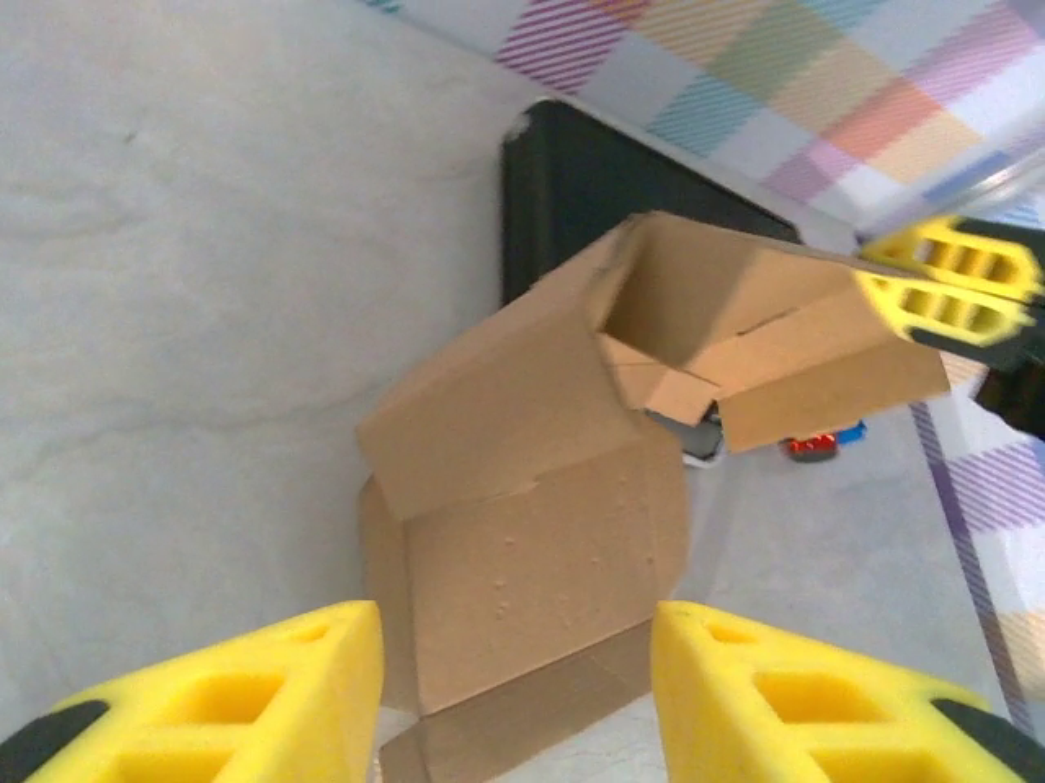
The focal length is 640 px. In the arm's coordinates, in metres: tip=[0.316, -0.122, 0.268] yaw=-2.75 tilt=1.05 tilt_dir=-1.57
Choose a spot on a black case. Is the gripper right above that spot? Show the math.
Black case: at (588, 198)
Where the gripper would land: (204, 696)
Gap right in the image ~ 0.172 m
Gap up in the image ~ 0.312 m
Image right, in the arm's axes = (cos(yaw), sin(yaw)) = (cos(-2.75), sin(-2.75)) = (-0.924, -0.382)
Image up, in the arm's axes = (-sin(yaw), cos(yaw)) = (0.382, -0.924)
Move = gap right * image right + gap up * image up = 0.172 * (-0.924, -0.382) + 0.312 * (0.382, -0.924) = (-0.040, -0.354) m
Goal = tip + move = (0.316, -0.122) + (-0.040, -0.354) = (0.276, -0.476) m
Distance to move = sqrt((-0.040)**2 + (-0.354)**2) = 0.356 m
Lined up (within 0.02 m)? 0.356 >= 0.02, so no
